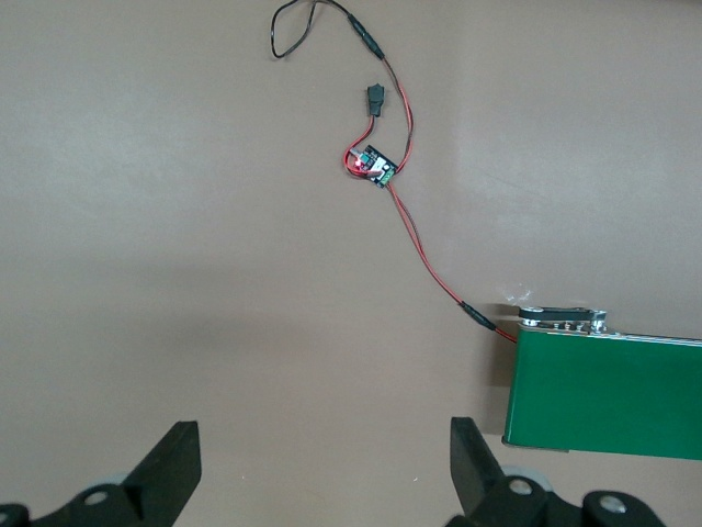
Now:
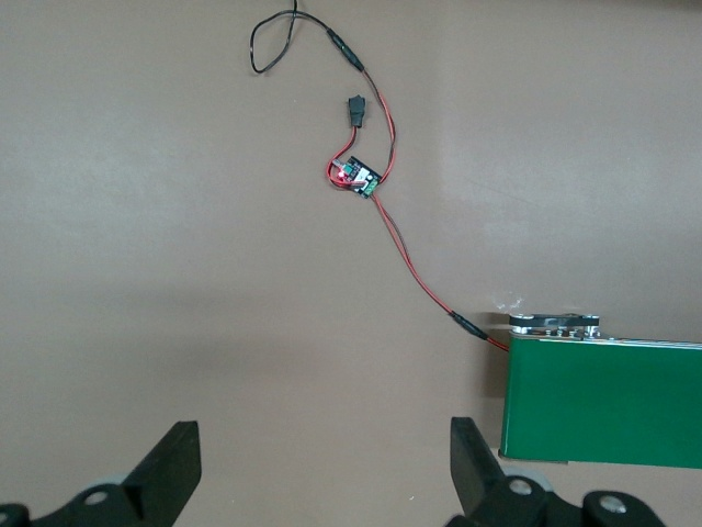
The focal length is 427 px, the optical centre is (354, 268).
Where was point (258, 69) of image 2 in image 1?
[278, 54]
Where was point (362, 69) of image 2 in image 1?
[382, 57]
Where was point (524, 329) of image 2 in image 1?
[533, 322]
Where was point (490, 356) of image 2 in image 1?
[498, 346]
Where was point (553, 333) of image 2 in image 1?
[561, 326]
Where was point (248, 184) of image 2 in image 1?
[265, 170]
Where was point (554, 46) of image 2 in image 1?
[576, 40]
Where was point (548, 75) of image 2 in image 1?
[569, 69]
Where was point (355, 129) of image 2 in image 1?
[374, 117]
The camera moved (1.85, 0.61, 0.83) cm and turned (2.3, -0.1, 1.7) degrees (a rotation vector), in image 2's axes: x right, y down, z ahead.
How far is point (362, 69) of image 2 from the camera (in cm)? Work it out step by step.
In image 1: (382, 57)
Lens distortion: small
With the camera's turn undone = (382, 57) rotated by (-2.3, 0.1, -1.7) degrees = (376, 77)
Shift in x = 376 − 362 = 14 px
Pixels from centre = 376 − 354 = 22 px
Depth = (focal length × move right − pixels from centre × move ahead) ÷ shift = (427 × 1.85 − 22 × 0.83) ÷ 14 = (789.95 − 18.26) ÷ 14 = 771.69 ÷ 14 = 55.1 cm
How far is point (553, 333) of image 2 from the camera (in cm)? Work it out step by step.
In image 1: (561, 326)
Lens distortion: small
With the camera's turn undone = (561, 326) rotated by (-2.3, 0.1, -1.7) degrees = (565, 337)
Shift in x = 565 − 553 = 12 px
Pixels from centre = 565 − 354 = 211 px
Depth = (focal length × move right − pixels from centre × move ahead) ÷ shift = (427 × 1.85 − 211 × 0.83) ÷ 12 = (789.95 − 175.13) ÷ 12 = 614.82 ÷ 12 = 51.2 cm
